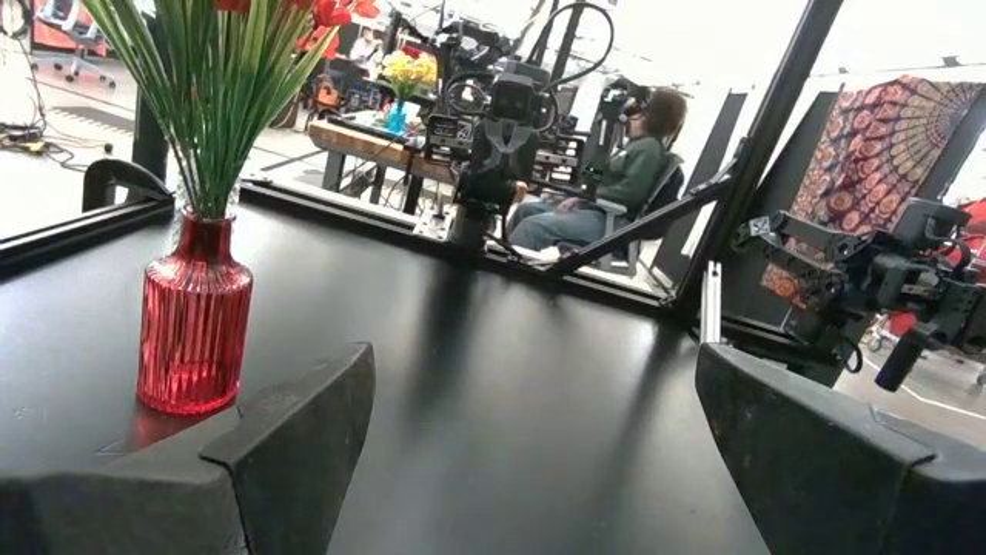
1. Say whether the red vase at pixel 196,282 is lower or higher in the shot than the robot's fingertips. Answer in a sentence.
In the shot, the red vase at pixel 196,282 appears higher than the robot's fingertips.
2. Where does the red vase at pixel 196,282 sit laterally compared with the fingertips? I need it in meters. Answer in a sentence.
The lateral offset of the red vase at pixel 196,282 from the gripper fingertips is 0.186 m left.
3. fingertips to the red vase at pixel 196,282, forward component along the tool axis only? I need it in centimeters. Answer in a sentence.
Looking down the gripper's axis, the fingertips are behind the red vase at pixel 196,282 by 17.4 cm.
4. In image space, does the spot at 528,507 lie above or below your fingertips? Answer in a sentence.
The spot at 528,507 appears below the fingertips in the image.
